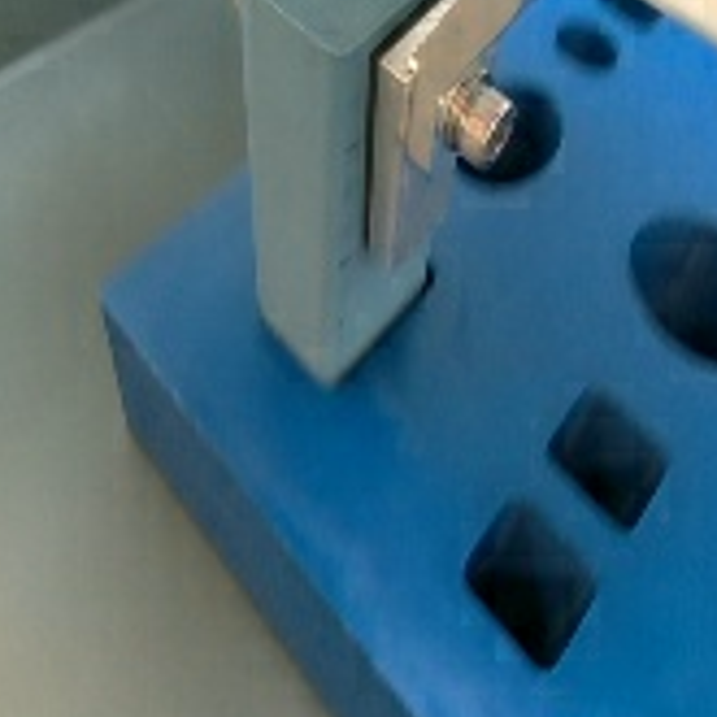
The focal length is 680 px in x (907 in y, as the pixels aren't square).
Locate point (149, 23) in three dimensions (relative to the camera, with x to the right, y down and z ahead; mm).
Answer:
(-96, -116, 300)

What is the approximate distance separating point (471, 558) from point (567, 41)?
0.525 feet

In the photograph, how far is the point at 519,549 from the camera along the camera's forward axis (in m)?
0.168

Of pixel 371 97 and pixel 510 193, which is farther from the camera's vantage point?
pixel 510 193

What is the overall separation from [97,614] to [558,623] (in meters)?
0.120

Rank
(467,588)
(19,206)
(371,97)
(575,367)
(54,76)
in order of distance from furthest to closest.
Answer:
(54,76) > (19,206) > (575,367) > (467,588) > (371,97)

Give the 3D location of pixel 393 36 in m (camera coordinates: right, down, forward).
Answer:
(0.006, -0.041, 0.113)

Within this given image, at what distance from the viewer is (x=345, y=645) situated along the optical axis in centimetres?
14.5

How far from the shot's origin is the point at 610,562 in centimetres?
15.2

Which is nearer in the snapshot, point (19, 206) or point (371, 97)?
point (371, 97)

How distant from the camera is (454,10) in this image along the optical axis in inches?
4.00

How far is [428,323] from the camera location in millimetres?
175

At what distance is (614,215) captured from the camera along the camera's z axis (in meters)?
0.200

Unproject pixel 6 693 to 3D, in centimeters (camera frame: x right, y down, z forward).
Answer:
(-9.0, 6.4, 17.0)

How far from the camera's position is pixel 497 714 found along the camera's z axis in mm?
136

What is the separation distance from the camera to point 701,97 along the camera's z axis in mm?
230

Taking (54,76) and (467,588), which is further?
(54,76)

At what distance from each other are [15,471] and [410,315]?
12.2 cm

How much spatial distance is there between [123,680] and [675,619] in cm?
13.2

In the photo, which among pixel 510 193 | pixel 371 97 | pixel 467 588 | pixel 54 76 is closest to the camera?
pixel 371 97

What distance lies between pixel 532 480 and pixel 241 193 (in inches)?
3.78

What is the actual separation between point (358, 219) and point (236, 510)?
0.060 meters

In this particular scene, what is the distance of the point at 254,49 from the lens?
122 mm
